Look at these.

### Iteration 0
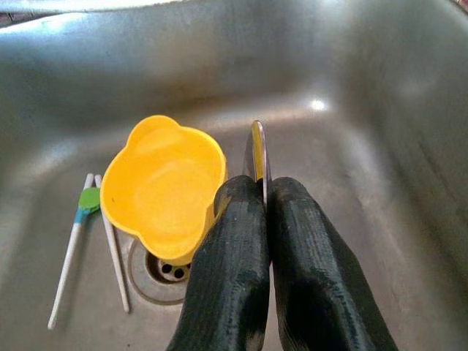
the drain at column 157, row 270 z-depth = 25.4 cm

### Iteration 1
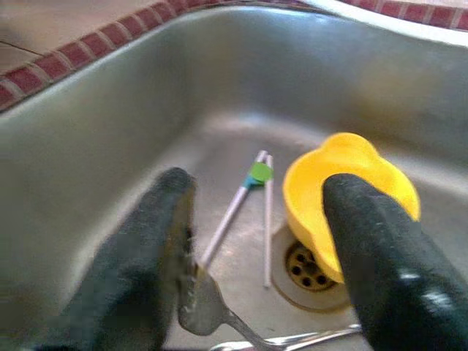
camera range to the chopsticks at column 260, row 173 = 32.1 cm
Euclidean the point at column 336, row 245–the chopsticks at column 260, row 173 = 24.0 cm
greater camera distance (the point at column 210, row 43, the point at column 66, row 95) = the point at column 210, row 43

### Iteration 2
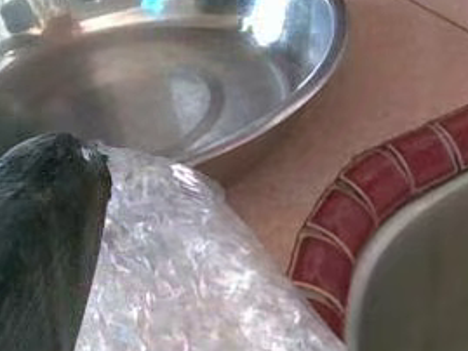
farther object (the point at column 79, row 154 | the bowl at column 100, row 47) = the bowl at column 100, row 47
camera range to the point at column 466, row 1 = 29.1 cm

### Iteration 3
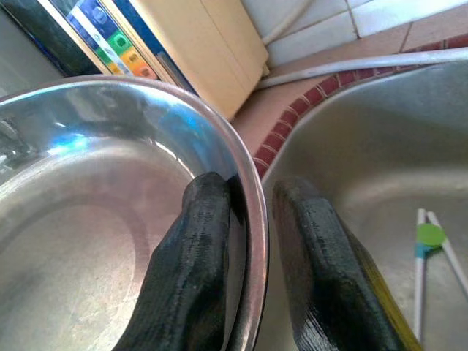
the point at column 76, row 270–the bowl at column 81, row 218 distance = 2.9 cm
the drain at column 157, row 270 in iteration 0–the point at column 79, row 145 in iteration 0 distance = 15.9 cm
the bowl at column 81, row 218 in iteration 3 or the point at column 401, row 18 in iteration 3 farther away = the point at column 401, row 18 in iteration 3
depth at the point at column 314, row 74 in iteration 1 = 28.7 cm
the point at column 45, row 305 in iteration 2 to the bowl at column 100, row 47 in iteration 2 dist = 23.5 cm
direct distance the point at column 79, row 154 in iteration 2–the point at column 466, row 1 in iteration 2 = 24.2 cm
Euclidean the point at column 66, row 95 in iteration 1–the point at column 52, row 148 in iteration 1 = 4.0 cm
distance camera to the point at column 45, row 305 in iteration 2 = 7.8 cm
